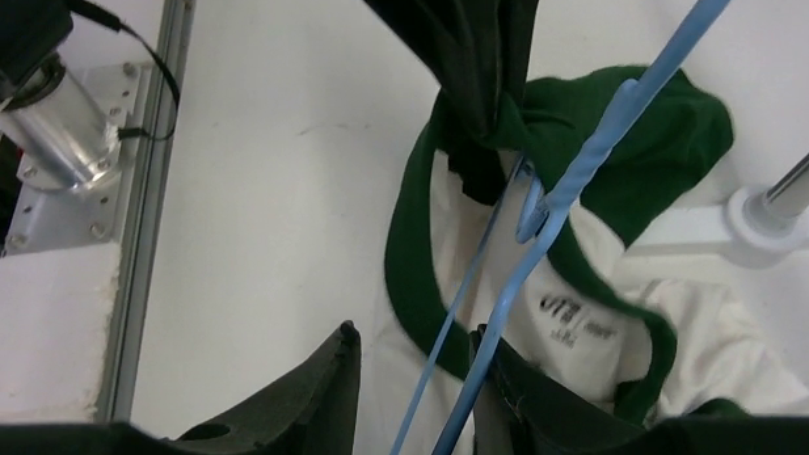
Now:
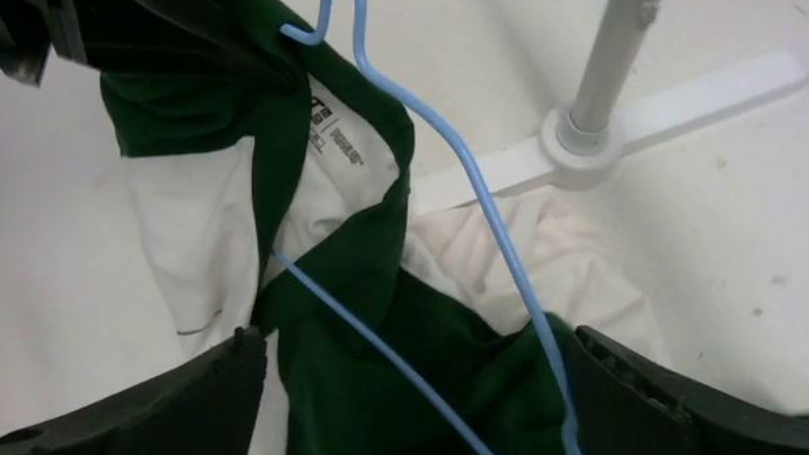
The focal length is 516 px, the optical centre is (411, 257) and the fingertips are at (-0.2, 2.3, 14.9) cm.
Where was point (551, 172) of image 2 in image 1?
[728, 241]
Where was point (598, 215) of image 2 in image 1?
[761, 295]
